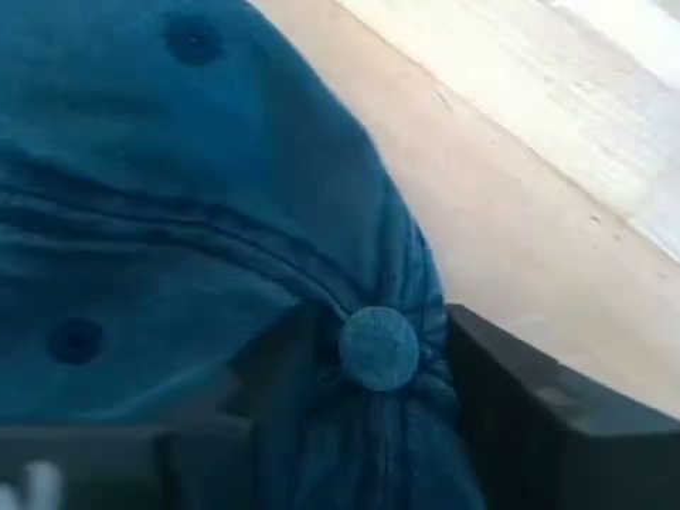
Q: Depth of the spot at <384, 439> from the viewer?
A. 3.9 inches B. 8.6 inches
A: A
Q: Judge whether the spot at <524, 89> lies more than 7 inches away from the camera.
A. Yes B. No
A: B
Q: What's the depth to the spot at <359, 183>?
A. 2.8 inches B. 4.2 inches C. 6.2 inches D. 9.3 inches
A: B
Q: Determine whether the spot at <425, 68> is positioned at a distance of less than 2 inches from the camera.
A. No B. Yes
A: A
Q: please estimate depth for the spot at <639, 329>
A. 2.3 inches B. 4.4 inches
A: B
